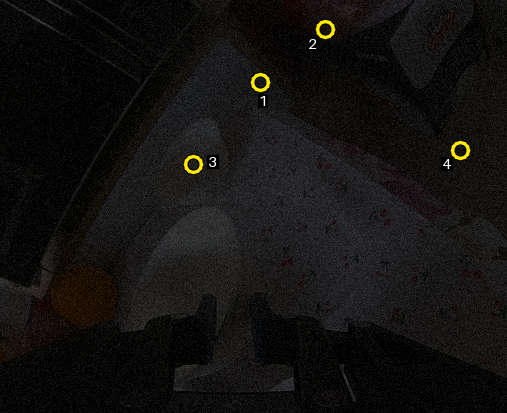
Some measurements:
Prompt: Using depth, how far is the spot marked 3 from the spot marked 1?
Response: around 17.2 cm

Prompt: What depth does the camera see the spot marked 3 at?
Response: around 41.7 cm

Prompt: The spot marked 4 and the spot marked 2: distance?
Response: around 31.8 cm

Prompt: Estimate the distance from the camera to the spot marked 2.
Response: around 47.1 cm

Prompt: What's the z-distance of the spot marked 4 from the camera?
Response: around 51.3 cm

